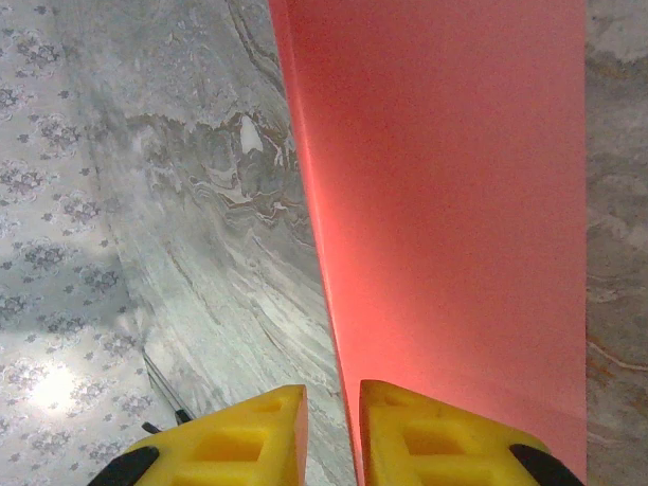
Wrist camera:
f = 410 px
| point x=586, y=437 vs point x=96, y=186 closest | point x=586, y=437 |
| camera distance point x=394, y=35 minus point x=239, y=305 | -15 cm |
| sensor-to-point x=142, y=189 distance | 41 cm |
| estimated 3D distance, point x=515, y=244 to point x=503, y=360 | 3 cm |
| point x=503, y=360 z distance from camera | 11 cm |
